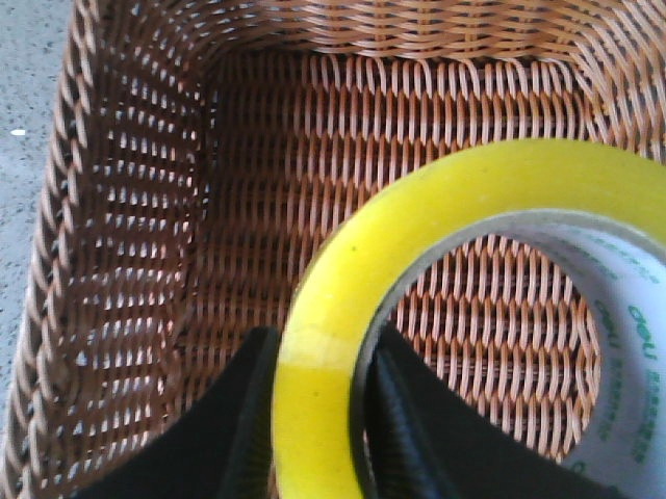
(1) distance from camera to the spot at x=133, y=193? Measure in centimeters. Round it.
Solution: 22 centimeters.
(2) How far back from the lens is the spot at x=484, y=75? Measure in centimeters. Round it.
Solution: 24 centimeters.
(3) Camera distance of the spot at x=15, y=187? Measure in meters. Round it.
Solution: 0.26 meters.
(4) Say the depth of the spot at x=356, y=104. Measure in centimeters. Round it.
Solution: 24 centimeters.
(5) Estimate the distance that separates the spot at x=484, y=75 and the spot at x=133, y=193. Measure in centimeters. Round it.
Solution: 17 centimeters.
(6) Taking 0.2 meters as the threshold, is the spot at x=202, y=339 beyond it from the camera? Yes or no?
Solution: Yes.
